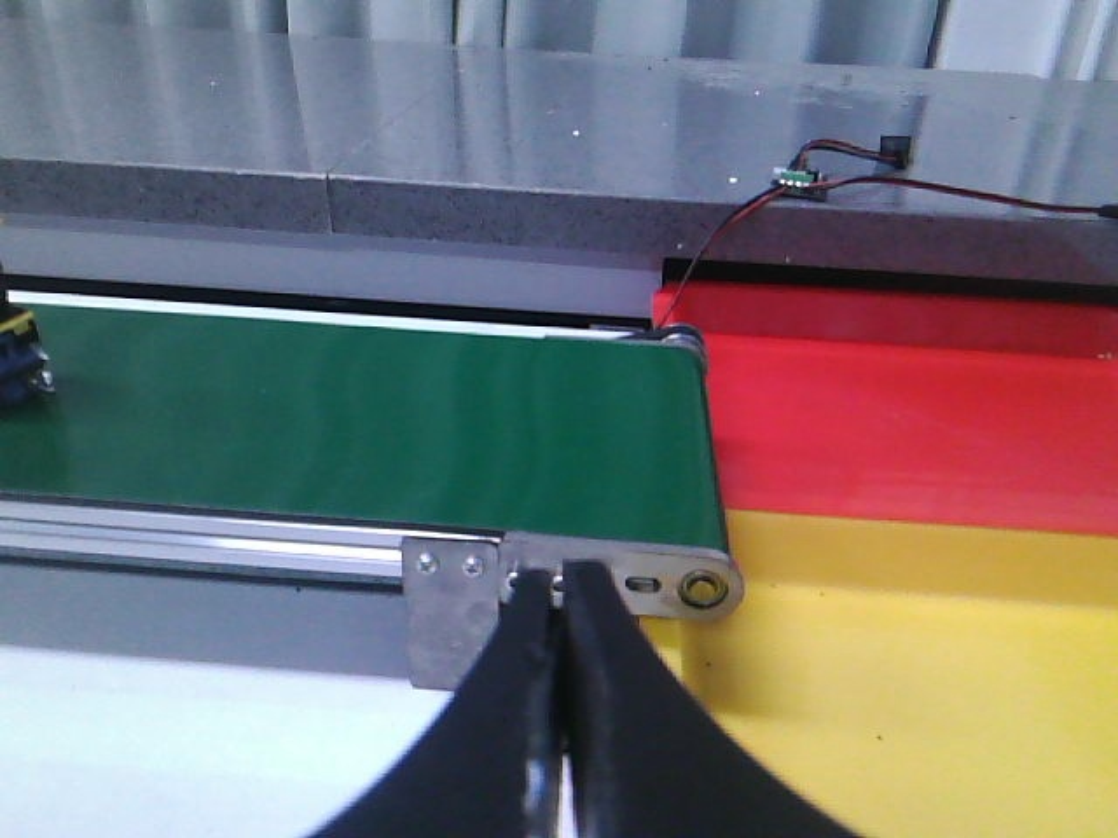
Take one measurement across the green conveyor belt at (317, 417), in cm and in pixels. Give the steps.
Real size ≈ 26.7 cm
Edges: (54, 397), (709, 448)
Size in the image = √((709 - 54)² + (448 - 397)²) = 657 px
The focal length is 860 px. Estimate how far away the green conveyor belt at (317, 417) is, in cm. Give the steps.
Distance from the camera = focal length · real size / size in the image = 860 · 26.7 / 657 = 34.9 cm
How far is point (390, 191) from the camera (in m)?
0.552
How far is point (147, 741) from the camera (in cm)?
29.7
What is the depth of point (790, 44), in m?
1.082
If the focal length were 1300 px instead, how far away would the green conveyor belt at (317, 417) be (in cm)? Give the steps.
Distance from the camera = focal length · real size / size in the image = 1300 · 26.7 / 657 = 52.8 cm
